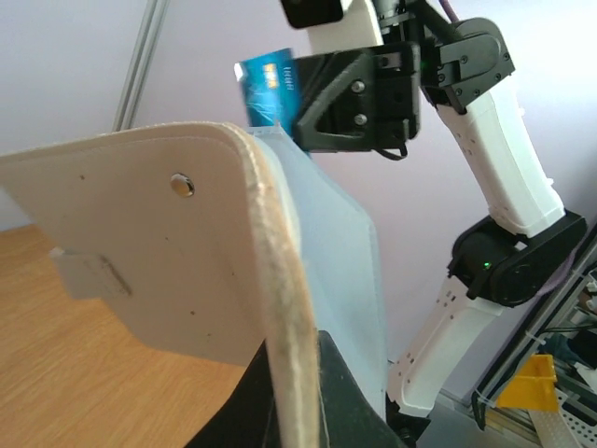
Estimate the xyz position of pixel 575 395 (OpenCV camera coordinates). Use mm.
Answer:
(788, 490, 1021)

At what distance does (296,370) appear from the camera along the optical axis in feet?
0.230

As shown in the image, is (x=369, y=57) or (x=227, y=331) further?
(x=369, y=57)

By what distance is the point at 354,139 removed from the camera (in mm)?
236

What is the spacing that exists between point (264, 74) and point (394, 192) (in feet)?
2.044

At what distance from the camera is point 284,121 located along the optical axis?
0.194 meters

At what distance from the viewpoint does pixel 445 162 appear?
0.721m

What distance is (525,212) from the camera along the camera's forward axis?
37.7 cm

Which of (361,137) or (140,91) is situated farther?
(140,91)

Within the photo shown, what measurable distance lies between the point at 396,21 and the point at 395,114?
0.098 metres

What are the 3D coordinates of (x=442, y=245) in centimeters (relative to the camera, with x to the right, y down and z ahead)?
(30.9, 4.9, 76.4)

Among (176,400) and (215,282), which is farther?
(176,400)

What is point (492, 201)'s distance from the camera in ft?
1.291

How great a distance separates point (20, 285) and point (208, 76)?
0.537m

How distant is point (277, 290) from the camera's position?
0.077m

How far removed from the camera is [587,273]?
68.4 centimetres

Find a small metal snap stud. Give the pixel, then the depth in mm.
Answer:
(184, 185), 108 mm

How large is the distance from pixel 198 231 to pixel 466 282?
15.86 inches
